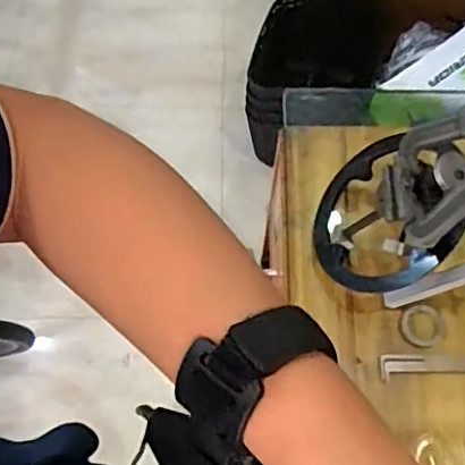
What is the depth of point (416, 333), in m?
0.678
